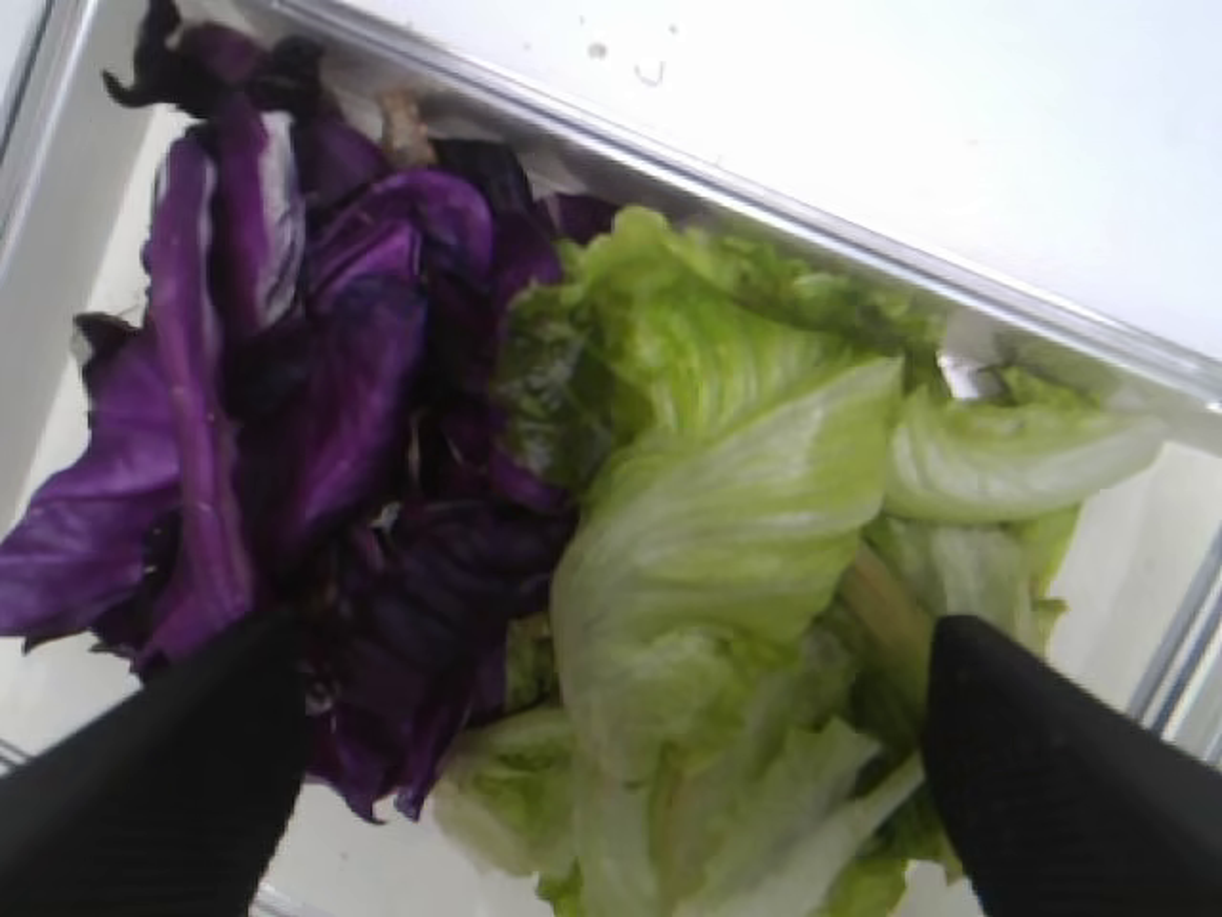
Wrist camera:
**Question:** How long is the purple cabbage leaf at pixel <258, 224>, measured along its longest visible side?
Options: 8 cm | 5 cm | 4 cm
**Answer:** 4 cm

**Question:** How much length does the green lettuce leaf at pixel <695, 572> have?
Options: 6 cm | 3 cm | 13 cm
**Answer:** 6 cm

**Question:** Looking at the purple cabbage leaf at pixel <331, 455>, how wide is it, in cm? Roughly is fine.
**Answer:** 2 cm

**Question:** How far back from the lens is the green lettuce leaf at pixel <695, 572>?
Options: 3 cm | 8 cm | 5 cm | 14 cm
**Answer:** 14 cm

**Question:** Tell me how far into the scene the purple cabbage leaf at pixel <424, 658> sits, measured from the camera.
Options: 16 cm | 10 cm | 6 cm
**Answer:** 16 cm

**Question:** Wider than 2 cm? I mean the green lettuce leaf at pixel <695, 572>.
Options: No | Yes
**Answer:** Yes

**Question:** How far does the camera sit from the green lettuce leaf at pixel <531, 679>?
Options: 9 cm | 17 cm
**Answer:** 17 cm

